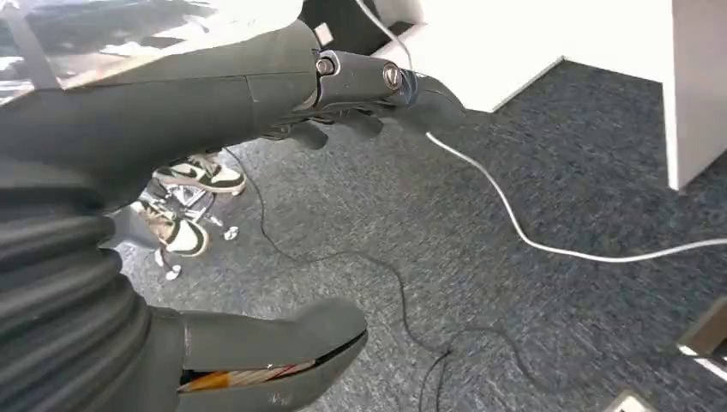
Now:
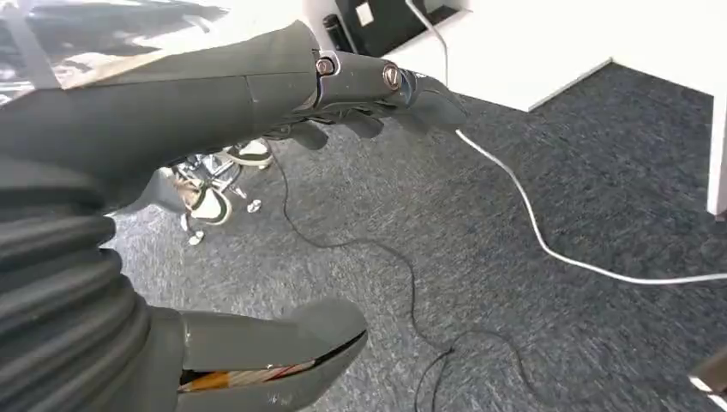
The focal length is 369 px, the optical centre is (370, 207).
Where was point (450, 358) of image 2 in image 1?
[448, 360]
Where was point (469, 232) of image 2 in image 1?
[451, 233]
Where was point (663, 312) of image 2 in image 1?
[644, 287]
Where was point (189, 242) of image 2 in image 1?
[167, 278]
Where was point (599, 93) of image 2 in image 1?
[556, 89]
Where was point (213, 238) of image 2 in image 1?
[192, 270]
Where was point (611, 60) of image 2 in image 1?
[563, 58]
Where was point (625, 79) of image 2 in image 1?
[578, 74]
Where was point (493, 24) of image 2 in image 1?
[449, 34]
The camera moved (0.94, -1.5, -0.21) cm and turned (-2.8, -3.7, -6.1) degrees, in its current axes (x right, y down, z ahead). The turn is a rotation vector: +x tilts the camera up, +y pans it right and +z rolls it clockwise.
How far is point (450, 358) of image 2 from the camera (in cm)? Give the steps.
Same point in image 1: (448, 360)
Lens distortion: small
Corrected for the turn = (448, 360) rotated by (2.8, 3.7, 6.1) degrees = (456, 350)
Shift in y = 350 - 358 = -8 px, too small to triangulate
Estimated depth ≈ 66.6 cm
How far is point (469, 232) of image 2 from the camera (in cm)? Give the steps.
Same point in image 1: (451, 233)
Lens distortion: small
Corrected for the turn = (451, 233) rotated by (2.8, 3.7, 6.1) degrees = (474, 225)
Shift in y = 225 - 232 = -7 px, too small to triangulate
Estimated depth ≈ 85.0 cm
